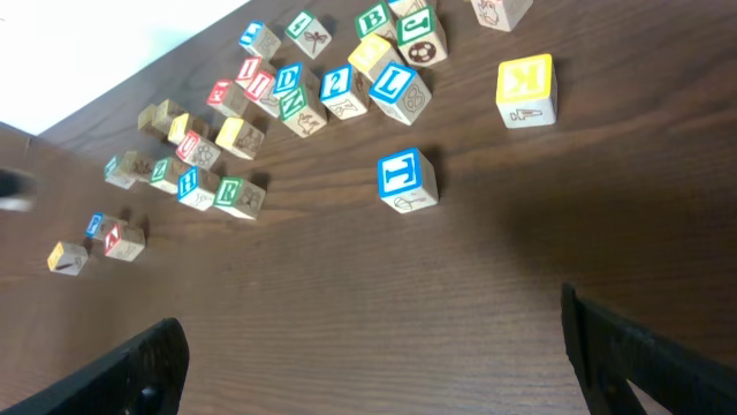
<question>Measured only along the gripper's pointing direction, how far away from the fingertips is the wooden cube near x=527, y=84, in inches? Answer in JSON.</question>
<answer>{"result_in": 6.1}</answer>
